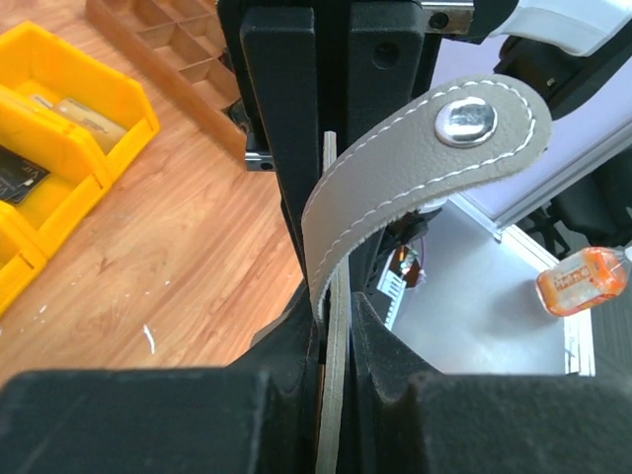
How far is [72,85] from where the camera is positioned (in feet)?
1.860

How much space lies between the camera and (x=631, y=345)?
8.424 feet

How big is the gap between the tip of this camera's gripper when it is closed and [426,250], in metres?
0.661

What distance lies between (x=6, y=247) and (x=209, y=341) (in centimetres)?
22.1

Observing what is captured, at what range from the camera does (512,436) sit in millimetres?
30

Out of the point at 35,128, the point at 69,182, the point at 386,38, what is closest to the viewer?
the point at 386,38

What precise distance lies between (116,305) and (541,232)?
2492mm

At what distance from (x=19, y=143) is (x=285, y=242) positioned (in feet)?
1.112

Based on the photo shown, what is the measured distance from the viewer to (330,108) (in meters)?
0.138

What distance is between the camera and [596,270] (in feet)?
2.500

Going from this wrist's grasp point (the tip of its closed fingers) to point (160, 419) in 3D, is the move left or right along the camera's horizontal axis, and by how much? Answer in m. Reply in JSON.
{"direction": "left", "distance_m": 0.020}

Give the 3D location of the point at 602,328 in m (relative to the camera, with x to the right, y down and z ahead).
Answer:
(1.779, 0.567, 2.513)

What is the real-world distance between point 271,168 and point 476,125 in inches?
5.93

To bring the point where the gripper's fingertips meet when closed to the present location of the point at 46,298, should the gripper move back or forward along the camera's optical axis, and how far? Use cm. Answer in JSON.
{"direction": "forward", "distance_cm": 30.1}

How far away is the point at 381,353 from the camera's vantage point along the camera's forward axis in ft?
0.282

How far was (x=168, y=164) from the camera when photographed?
608 mm

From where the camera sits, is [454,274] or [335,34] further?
[454,274]

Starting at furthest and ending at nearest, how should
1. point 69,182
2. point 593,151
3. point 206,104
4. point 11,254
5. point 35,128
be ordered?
point 593,151, point 206,104, point 69,182, point 35,128, point 11,254

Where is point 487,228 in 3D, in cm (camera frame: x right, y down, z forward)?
(37.8, -1.8, 91.8)

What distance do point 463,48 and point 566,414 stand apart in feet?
2.769

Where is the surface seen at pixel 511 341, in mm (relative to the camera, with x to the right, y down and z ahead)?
(359, 192, 759)

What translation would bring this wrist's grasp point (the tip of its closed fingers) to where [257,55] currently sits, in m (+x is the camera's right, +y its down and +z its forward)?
(-0.025, -0.071, -0.028)

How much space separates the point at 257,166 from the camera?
8.11 inches

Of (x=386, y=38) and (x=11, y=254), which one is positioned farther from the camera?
(x=11, y=254)

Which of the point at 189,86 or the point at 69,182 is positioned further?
the point at 189,86

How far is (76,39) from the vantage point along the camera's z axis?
0.648 metres

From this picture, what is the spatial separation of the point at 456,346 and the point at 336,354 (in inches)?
25.87
